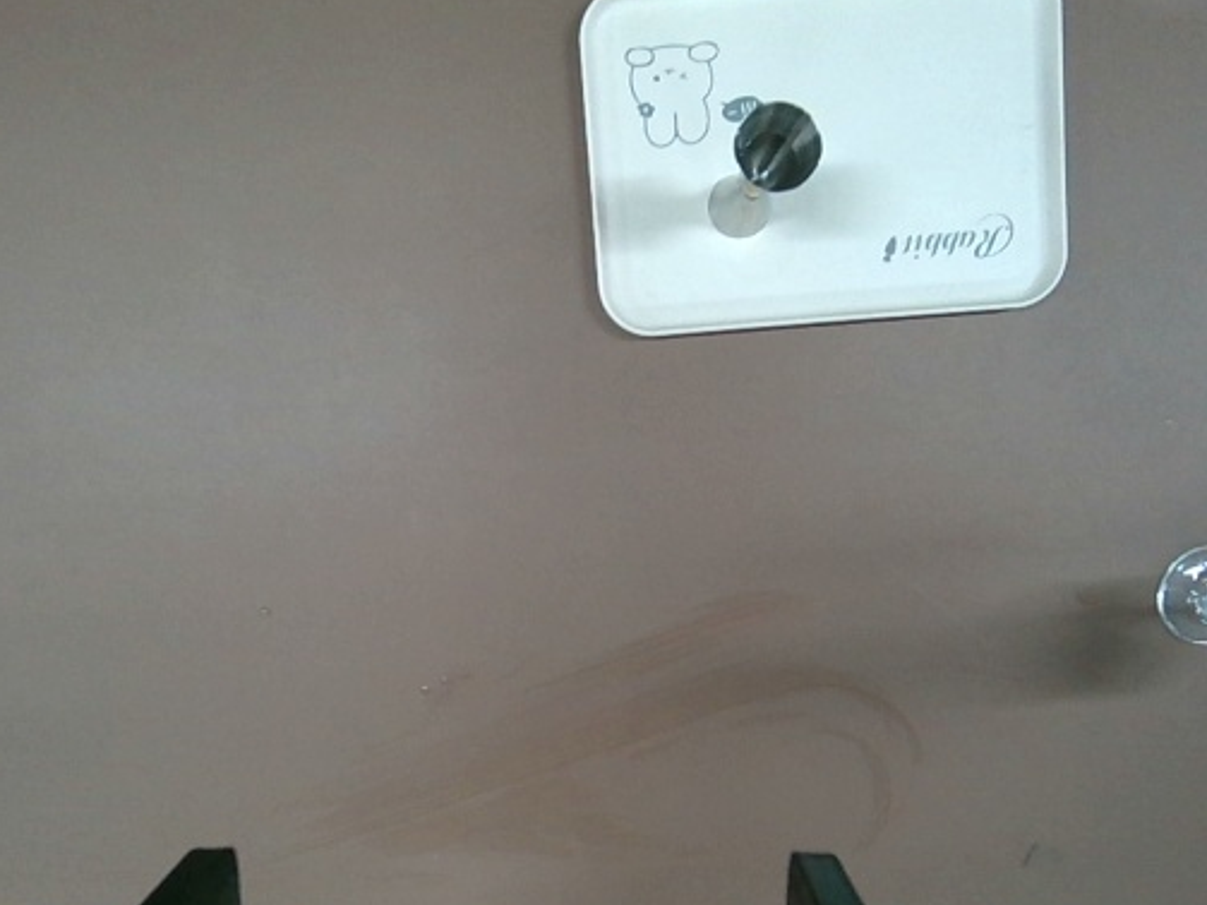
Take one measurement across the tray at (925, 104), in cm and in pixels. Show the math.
Physical size ≈ 31.1 cm
Opposite edges: (588, 162), (1064, 128)
Apparent size = √((1064 - 588)² + (162 - 128)²) = 477 px
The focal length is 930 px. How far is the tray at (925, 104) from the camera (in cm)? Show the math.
Depth = focal length × physical size / apparent size = 930 × 31.1 / 477 = 60.6 cm
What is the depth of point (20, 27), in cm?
59.0
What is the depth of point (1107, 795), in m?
0.66
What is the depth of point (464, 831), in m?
0.66
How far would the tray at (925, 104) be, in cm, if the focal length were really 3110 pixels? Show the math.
Depth = focal length × physical size / apparent size = 3110 × 31.1 / 477 = 202.8 cm
